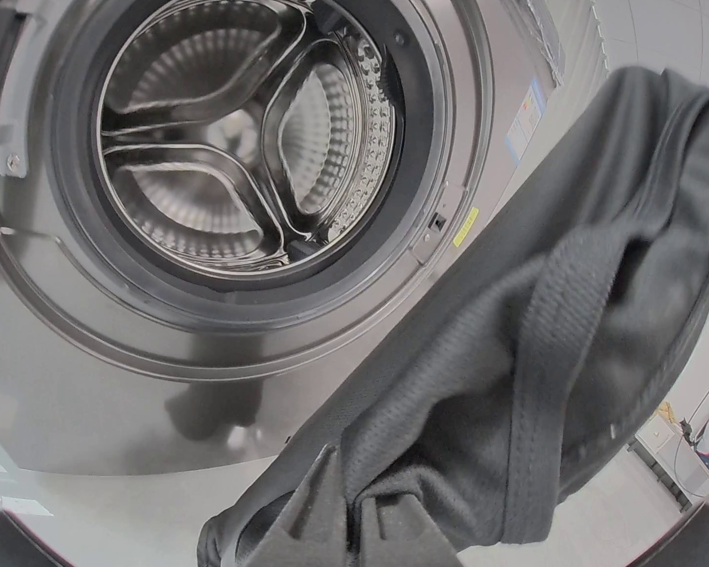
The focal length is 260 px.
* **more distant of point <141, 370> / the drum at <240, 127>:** the drum at <240, 127>
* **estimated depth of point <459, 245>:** 13 inches
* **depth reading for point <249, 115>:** 14 inches
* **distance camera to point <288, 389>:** 12 inches
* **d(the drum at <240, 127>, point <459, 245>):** 15 inches
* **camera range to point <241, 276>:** 11 inches
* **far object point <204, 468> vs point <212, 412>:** point <204, 468>
